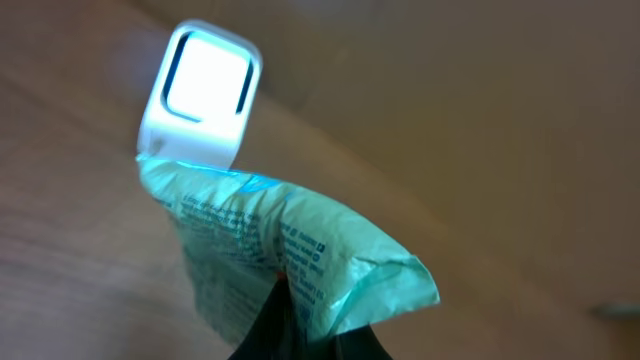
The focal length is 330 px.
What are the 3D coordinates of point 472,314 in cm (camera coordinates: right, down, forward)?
(22.4, 19.6, 46.4)

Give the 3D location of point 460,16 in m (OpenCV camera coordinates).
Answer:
(0.128, -0.145, 0.288)

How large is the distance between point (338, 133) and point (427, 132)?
4.62 inches

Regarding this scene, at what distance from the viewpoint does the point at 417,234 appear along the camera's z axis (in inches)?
18.67

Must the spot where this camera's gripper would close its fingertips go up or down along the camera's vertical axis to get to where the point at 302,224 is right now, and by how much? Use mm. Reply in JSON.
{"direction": "up", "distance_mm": 23}

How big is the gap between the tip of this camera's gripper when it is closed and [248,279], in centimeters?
2.2

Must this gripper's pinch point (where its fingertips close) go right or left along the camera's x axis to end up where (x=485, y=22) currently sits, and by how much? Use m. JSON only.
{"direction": "right", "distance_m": 0.149}

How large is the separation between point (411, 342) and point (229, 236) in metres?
0.38

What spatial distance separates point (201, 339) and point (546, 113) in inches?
15.81

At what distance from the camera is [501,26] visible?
0.28 m

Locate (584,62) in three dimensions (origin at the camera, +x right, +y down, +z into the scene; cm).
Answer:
(23.4, -10.2, 28.2)

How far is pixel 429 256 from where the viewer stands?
469 millimetres

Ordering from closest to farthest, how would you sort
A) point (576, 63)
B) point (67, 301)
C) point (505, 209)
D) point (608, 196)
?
1. point (67, 301)
2. point (576, 63)
3. point (608, 196)
4. point (505, 209)

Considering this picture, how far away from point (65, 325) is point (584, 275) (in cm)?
66.5

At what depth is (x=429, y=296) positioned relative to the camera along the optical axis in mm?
76

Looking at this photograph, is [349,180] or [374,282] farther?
[349,180]

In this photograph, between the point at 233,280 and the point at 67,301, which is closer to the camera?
the point at 233,280

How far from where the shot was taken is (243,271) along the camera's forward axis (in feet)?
0.33

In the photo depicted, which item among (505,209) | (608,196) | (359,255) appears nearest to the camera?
(359,255)

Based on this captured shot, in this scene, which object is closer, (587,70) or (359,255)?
(359,255)

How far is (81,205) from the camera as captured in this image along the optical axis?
28.8cm

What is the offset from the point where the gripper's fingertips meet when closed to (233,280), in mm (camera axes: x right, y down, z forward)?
(-27, -1, 12)

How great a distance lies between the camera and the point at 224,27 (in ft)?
1.25

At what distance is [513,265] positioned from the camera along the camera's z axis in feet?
1.78

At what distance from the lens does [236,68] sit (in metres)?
0.32

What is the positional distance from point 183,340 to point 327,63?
316mm

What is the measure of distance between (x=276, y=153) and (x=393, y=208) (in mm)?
189
